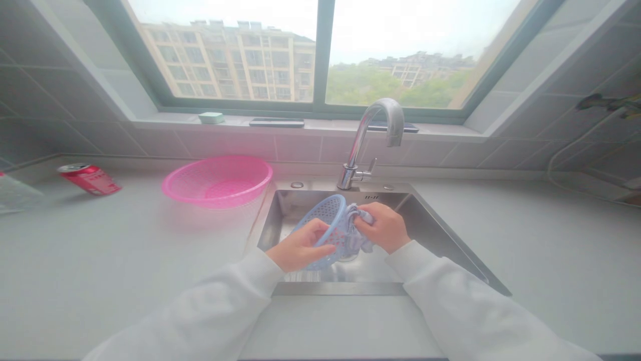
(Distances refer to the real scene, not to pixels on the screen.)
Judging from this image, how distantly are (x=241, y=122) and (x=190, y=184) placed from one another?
0.990 ft

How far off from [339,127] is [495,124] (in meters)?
0.482

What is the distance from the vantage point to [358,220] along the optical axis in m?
0.308

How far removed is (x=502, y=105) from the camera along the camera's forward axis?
18.70 inches

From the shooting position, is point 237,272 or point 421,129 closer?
point 237,272

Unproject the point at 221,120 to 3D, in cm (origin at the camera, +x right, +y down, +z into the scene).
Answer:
(-28.2, -24.6, 48.8)

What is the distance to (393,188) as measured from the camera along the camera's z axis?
547mm

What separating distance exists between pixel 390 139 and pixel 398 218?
19.2 cm

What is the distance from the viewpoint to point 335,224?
0.948ft

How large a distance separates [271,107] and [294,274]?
2.269 ft

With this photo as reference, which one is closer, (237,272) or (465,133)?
(237,272)

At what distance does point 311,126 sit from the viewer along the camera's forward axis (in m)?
0.508

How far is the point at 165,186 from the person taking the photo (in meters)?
0.389

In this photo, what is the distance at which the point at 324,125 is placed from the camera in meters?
0.517

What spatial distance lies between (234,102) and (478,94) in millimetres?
836

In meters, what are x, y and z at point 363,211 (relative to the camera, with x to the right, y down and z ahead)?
(0.096, 0.077, 0.305)

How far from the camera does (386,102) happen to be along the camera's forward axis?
0.850ft

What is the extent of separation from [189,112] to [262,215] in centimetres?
55.1

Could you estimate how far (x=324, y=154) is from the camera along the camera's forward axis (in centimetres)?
55.3

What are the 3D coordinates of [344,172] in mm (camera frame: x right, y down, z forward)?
(96, -34, 488)
